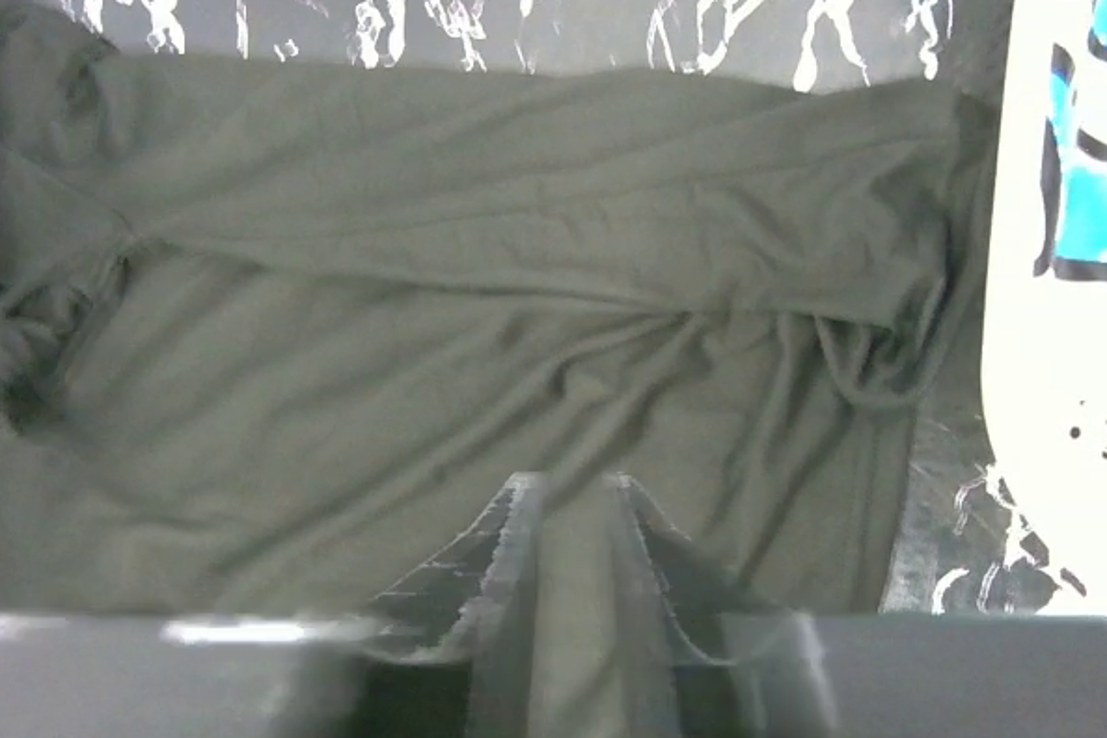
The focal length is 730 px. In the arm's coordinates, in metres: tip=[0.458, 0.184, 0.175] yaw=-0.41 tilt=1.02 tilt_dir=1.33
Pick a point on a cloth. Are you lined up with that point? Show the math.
Cloth: pixel (314, 300)
Going straight down, the gripper lands at: (680, 492)
Error right in the image ≈ -0.173 m
Error up in the image ≈ 0.094 m
Image right, in the arm's axes = (cos(yaw), sin(yaw)) = (cos(-0.41), sin(-0.41)) = (0.917, -0.399)
Image up, in the arm's axes = (-sin(yaw), cos(yaw)) = (0.399, 0.917)
Move = error right × image right + error up × image up = -0.173 × (0.917, -0.399) + 0.094 × (0.399, 0.917) = (-0.121, 0.155) m
New position = tip + move = (0.458, 0.184) + (-0.121, 0.155) = (0.337, 0.339) m
Distance to move = √((-0.121)² + 0.155²) = 0.197 m
Lined up (within 0.02 m)? 0.197 ≥ 0.02, so no
